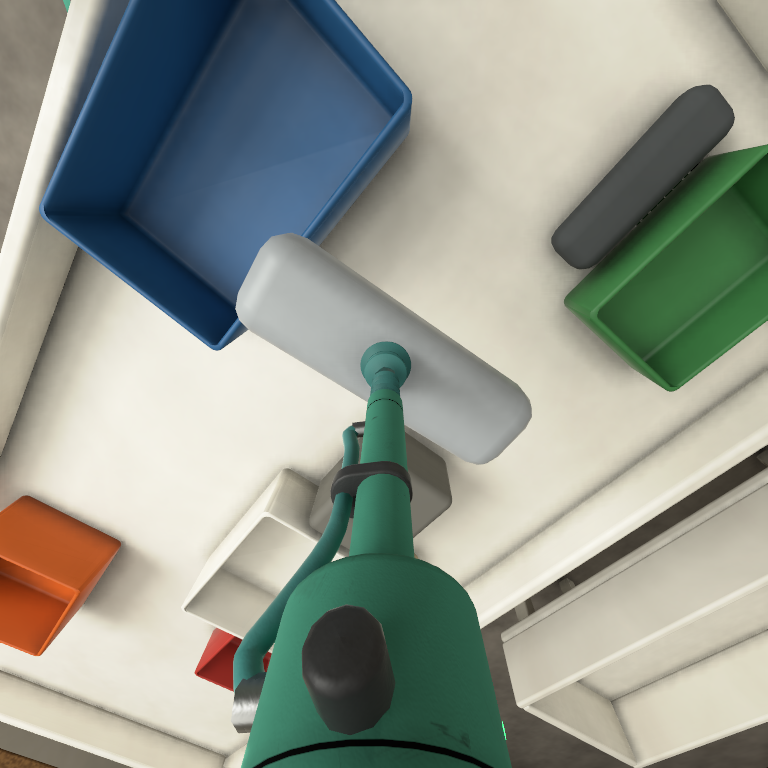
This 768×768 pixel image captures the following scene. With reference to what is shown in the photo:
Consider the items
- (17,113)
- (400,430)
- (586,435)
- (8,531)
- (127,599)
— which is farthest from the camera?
(17,113)

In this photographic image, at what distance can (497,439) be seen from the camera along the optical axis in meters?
0.253

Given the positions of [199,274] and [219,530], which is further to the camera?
[219,530]

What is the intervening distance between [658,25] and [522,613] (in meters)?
1.711

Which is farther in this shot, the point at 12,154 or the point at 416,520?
the point at 12,154

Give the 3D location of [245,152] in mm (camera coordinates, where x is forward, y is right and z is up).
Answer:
(469, -181, 303)

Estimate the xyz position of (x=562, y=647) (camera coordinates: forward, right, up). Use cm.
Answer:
(119.2, 59.5, -87.8)

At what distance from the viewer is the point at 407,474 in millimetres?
121

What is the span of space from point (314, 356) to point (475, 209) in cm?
38.3

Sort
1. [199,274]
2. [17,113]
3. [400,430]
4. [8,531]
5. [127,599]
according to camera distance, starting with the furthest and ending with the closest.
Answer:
[17,113] > [127,599] > [8,531] > [199,274] > [400,430]

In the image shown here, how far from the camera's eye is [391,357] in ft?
0.702

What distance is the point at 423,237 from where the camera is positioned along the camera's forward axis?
510mm

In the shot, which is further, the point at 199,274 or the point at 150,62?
the point at 199,274

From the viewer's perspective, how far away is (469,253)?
20.31 inches

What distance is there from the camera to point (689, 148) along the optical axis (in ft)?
1.348

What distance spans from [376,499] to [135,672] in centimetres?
141.4

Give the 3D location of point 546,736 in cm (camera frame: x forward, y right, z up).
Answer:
(259.9, 118.0, -255.9)

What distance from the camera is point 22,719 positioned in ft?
3.332

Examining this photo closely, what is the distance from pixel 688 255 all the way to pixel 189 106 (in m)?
0.690

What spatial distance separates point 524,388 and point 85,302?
72.7cm

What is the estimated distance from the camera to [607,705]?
4.824 feet

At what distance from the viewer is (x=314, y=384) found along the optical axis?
0.616 m

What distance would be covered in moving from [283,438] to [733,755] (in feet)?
13.837
